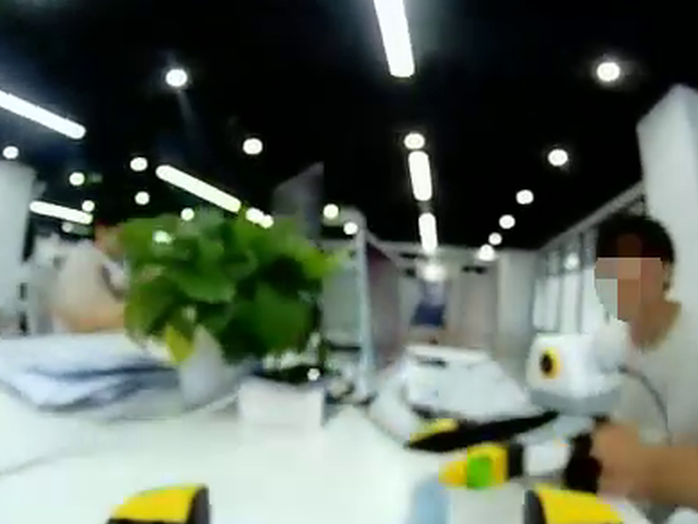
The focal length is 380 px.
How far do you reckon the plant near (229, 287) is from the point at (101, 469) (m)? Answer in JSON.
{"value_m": 0.22}

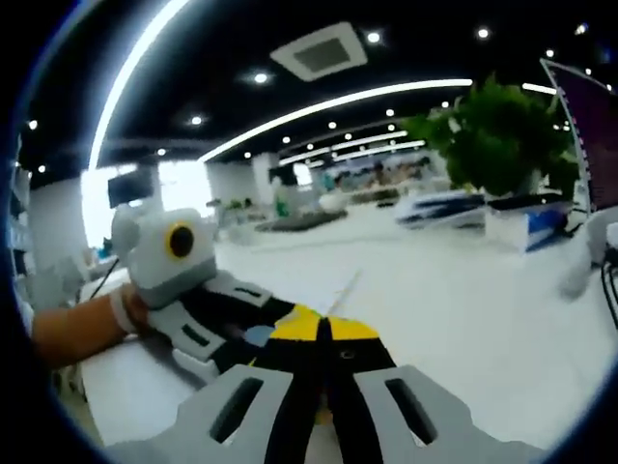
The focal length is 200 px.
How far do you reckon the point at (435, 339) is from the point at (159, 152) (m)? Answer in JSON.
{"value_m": 5.23}

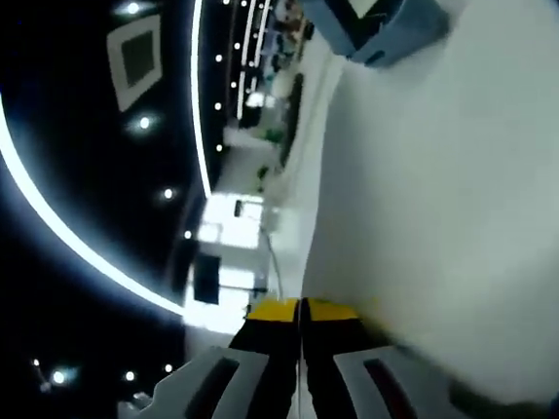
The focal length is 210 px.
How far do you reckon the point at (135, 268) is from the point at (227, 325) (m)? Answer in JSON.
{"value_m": 2.13}

